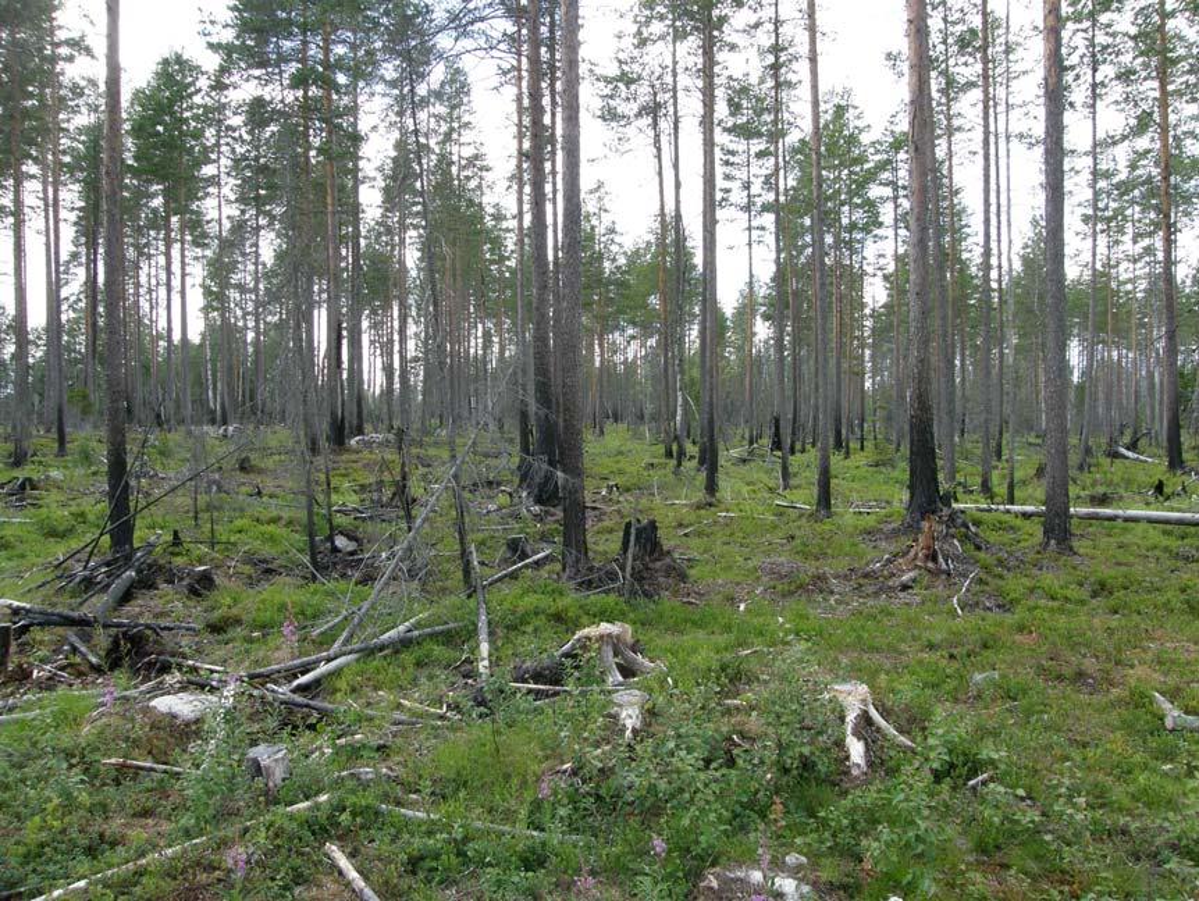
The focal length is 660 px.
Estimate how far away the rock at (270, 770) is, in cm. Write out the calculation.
Edge pixels: (269, 744), (269, 791)
Physical size ≈ 29.7 cm
Size in pixels = 791 − 744 = 47 px
Distance = focal length × physical size ÷ size in pixels = 660 × 29.7 ÷ 47 = 417.1 cm
